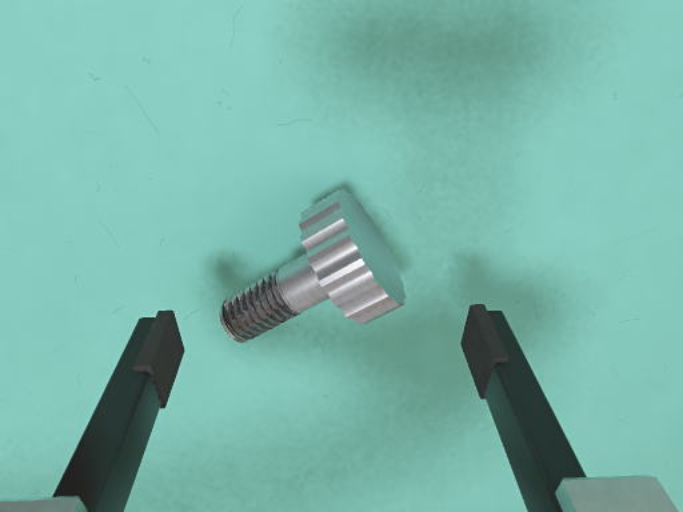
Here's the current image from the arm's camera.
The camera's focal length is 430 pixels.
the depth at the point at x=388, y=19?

about 5.3 inches

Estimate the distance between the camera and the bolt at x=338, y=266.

about 5.4 inches

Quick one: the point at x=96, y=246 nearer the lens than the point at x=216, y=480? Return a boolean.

true

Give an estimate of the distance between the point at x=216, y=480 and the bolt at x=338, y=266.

about 9.4 inches

